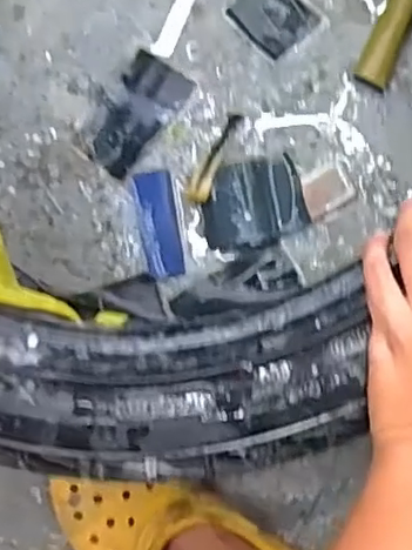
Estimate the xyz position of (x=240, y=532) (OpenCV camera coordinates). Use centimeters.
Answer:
(2.7, 20.1, 57.0)

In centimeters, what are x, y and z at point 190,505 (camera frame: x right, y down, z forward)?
(-1.1, 17.8, 56.4)

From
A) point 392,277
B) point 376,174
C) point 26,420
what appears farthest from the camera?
point 376,174

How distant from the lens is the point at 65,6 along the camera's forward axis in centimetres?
69.0

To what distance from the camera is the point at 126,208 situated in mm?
662

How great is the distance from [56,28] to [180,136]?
170 millimetres

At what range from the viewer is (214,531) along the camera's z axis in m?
0.560

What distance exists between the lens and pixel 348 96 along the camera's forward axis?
63.7cm

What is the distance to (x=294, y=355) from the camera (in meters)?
0.384

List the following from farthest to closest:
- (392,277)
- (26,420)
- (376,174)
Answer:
(376,174) > (26,420) > (392,277)

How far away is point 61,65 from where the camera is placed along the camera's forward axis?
0.688 m

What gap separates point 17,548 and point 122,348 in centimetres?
34.6

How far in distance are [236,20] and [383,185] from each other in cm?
20.9

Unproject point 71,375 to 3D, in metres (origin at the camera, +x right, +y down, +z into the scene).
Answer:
(-0.074, 0.055, 0.400)

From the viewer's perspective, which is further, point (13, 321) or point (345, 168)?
point (345, 168)

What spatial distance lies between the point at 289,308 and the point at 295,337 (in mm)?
17

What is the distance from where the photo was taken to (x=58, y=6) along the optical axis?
691 mm

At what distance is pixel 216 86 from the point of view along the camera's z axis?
0.654 meters

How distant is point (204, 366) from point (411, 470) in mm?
121

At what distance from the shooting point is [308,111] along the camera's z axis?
2.114ft

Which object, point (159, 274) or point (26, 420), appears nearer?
point (26, 420)

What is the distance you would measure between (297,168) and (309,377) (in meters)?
0.298
